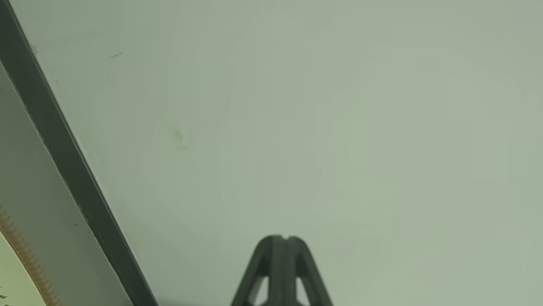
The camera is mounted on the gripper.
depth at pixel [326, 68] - 54 cm
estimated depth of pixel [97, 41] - 57 cm
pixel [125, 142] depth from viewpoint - 62 cm
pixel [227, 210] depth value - 64 cm
